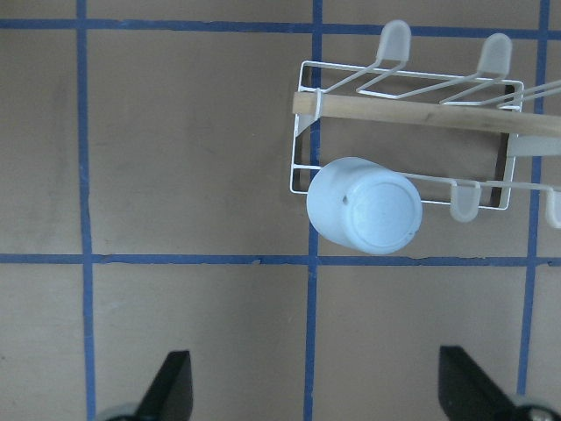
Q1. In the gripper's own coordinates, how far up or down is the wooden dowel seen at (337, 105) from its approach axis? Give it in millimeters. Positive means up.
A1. +111

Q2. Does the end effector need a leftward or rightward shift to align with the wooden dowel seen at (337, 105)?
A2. right

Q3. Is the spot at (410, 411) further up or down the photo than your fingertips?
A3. down

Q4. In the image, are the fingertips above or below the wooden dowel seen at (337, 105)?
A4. below

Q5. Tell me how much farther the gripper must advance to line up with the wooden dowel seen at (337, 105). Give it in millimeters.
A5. 99

